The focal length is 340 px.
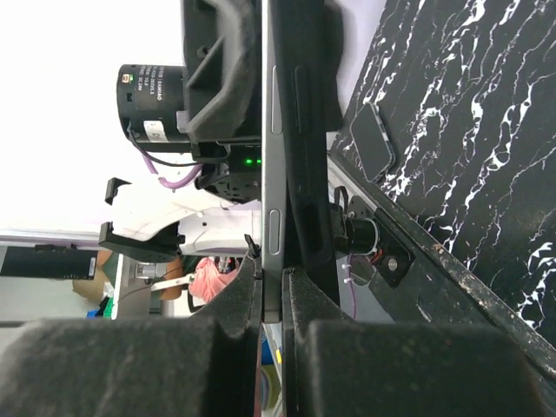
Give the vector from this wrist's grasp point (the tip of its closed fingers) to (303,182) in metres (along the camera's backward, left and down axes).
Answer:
(0.048, -0.009, -0.028)

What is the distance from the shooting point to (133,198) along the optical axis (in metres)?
0.413

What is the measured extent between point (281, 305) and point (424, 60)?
55.6 centimetres

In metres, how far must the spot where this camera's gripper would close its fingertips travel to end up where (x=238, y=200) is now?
0.193

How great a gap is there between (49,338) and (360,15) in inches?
31.21

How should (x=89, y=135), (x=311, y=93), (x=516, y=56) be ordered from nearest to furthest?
1. (x=311, y=93)
2. (x=516, y=56)
3. (x=89, y=135)

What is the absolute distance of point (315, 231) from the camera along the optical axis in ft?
0.356

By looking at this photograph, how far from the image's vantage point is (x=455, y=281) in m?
0.448

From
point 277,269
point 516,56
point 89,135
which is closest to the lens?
point 277,269

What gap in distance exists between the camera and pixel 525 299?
0.362m

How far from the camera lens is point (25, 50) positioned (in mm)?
573

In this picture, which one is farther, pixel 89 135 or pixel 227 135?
pixel 89 135

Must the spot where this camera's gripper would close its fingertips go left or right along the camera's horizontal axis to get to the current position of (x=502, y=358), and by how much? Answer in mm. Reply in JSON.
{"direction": "right", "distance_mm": 23}

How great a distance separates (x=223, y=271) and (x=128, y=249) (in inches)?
40.39

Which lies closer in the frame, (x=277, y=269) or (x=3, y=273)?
(x=277, y=269)

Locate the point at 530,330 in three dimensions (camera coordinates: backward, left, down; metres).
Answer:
(-0.356, -0.266, 0.125)

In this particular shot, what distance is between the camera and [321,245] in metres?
0.111

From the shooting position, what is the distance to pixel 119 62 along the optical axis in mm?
616

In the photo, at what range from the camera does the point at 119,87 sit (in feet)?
0.745

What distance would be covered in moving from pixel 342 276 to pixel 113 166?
0.534 m

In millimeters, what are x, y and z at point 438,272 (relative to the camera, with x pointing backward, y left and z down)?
(-477, -225, 85)

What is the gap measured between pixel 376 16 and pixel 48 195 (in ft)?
2.528

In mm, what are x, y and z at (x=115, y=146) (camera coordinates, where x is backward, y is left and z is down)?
(-698, 335, -135)

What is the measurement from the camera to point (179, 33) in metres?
0.617

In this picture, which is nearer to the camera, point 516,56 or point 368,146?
point 516,56

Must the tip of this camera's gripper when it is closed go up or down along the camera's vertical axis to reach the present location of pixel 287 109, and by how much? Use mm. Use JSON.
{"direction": "up", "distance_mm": 47}

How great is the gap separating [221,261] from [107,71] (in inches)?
37.61
